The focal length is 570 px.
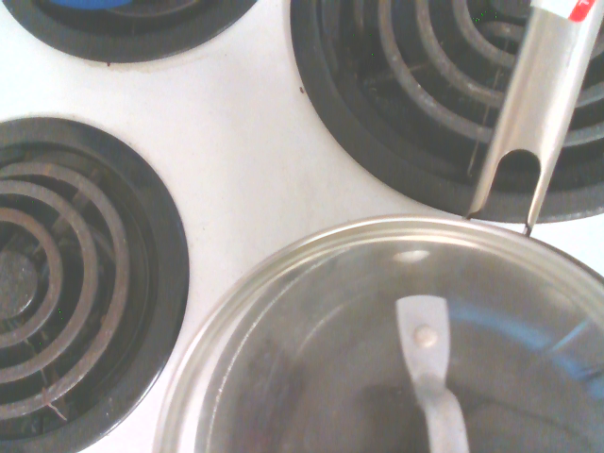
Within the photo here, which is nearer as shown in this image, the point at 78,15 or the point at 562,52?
the point at 562,52

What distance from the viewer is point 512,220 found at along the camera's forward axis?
279 millimetres

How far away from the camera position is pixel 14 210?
11.90 inches

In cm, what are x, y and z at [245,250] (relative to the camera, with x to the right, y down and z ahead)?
(-3.0, 1.5, 29.6)

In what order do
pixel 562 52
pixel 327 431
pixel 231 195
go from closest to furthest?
pixel 562 52
pixel 327 431
pixel 231 195

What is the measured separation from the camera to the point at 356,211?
29.5 centimetres

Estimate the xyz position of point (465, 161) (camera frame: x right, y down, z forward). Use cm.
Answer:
(8.1, -3.0, 28.8)

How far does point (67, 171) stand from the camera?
0.305 m

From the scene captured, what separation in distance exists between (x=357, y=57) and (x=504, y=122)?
124 mm

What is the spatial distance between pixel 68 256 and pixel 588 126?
10.48 inches

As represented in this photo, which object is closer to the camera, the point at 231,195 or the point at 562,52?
the point at 562,52

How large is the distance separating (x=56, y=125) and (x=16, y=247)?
6.9 centimetres

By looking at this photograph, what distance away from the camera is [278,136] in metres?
0.308

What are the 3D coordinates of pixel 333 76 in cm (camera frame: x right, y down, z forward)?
(1.6, -7.6, 30.3)

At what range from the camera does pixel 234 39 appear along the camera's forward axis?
32.2 centimetres

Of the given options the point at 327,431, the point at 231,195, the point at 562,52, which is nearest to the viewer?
the point at 562,52

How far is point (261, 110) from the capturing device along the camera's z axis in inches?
12.28

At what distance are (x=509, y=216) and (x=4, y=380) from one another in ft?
0.850

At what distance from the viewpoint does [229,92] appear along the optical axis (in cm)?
31.6

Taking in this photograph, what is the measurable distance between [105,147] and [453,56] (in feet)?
0.624

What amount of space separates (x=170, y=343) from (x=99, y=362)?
0.114ft

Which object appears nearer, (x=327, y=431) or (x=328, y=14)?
(x=327, y=431)

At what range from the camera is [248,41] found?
0.321m
